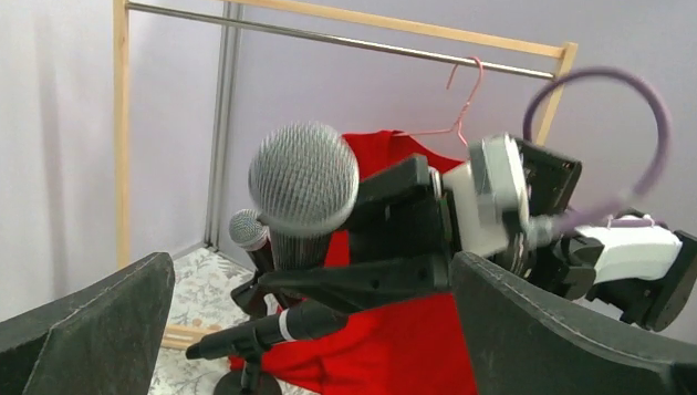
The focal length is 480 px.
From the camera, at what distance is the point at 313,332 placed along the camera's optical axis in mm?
504

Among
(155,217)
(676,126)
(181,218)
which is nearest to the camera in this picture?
(676,126)

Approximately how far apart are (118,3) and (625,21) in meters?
0.72

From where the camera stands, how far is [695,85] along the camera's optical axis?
2.336 ft

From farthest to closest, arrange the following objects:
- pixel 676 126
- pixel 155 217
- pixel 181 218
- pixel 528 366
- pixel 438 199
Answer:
pixel 181 218
pixel 155 217
pixel 676 126
pixel 438 199
pixel 528 366

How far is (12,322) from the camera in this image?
8.5 centimetres

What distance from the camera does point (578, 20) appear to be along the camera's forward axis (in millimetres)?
753

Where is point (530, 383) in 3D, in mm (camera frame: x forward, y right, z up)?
(98, 37, -38)

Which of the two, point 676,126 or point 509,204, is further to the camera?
point 676,126

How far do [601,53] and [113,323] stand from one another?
82.5cm

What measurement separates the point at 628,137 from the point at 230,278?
80.7cm

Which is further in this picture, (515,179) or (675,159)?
(675,159)

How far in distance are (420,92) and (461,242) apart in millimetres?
635

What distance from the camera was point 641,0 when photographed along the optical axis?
71.3 cm

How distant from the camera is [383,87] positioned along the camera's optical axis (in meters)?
0.92

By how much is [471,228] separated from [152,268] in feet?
0.68

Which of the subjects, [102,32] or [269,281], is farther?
[102,32]

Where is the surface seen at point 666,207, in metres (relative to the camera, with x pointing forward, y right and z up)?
(0.770, 0.498, -0.016)

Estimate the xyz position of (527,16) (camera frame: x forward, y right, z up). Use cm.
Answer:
(78.0, 28.7, 29.3)

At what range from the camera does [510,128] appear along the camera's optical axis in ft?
2.73

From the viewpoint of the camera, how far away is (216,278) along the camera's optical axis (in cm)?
103.4

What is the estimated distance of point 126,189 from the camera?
69.8 cm

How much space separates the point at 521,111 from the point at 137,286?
800 mm
